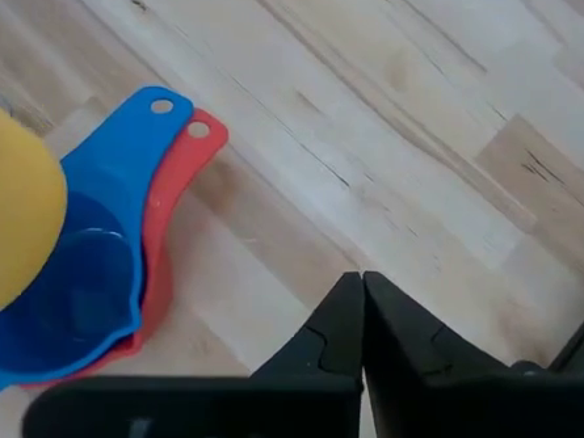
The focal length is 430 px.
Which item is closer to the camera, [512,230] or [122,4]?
[512,230]

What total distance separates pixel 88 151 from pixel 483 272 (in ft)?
0.689

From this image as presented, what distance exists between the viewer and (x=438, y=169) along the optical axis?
9.75 inches

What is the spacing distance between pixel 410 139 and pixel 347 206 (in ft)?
0.185

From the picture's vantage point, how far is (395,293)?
9.1cm

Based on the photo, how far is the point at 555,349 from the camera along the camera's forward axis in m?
0.226

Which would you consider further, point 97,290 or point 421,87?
point 421,87

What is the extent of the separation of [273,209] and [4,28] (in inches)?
7.74

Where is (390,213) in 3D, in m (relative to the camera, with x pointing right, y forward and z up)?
(0.057, 0.243, 0.003)

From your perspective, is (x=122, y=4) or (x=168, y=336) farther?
(x=122, y=4)

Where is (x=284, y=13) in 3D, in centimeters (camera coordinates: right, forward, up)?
(-0.4, 26.9, 12.9)

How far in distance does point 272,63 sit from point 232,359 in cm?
17.3

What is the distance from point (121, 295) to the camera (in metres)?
0.223

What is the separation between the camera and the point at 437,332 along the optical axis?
0.071m

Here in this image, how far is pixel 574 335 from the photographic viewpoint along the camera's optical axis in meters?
0.225

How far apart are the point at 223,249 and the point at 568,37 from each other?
25.7cm

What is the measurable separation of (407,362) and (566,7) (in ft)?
1.010

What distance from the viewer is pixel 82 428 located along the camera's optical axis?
36mm

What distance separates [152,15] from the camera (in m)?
0.269

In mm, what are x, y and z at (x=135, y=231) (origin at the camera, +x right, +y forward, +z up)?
(-65, 183, -5)

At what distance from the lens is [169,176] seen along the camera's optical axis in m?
0.193
